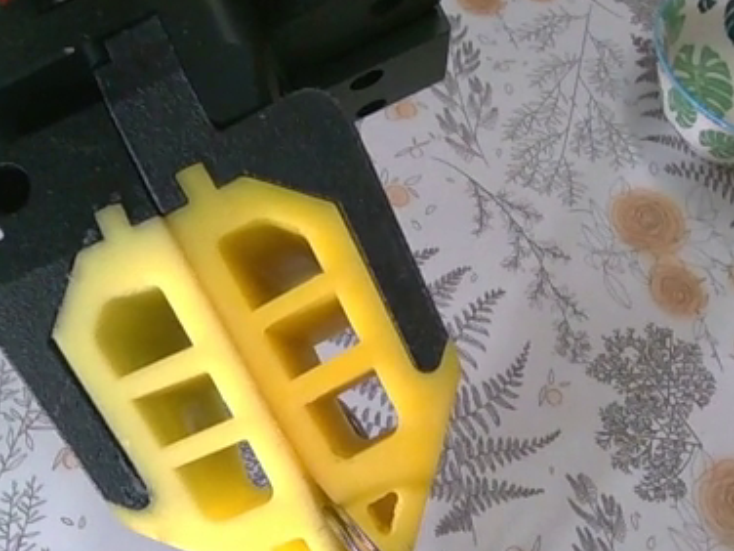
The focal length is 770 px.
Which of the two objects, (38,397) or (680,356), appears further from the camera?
(680,356)

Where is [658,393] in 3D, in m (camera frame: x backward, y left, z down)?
(-0.339, -0.132, 0.053)

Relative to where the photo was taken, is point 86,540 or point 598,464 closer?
point 86,540

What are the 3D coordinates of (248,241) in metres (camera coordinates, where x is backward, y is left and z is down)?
(-0.103, 0.016, -0.004)

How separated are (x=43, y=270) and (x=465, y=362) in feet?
0.85

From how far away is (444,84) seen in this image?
1.401ft

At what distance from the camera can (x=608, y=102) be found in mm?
432

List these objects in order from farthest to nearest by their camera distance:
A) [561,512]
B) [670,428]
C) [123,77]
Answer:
1. [670,428]
2. [561,512]
3. [123,77]

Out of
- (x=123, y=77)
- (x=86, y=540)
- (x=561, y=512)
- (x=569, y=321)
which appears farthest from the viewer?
(x=569, y=321)

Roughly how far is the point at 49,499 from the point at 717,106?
389 mm

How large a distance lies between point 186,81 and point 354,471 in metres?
0.06

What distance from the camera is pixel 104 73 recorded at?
95 millimetres

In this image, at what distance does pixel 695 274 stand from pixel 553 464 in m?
0.13

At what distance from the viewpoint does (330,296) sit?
101 millimetres

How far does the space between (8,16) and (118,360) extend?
0.04 metres

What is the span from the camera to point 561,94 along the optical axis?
0.43 metres

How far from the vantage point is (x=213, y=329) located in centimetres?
9.9

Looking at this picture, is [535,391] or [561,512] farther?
[535,391]

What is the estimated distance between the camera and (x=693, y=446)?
0.33m

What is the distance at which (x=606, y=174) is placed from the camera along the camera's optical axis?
0.40 metres

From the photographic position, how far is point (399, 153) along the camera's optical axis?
1.308 feet

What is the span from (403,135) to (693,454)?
211 mm

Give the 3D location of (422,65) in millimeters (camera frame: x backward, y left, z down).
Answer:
(-144, -10, -39)
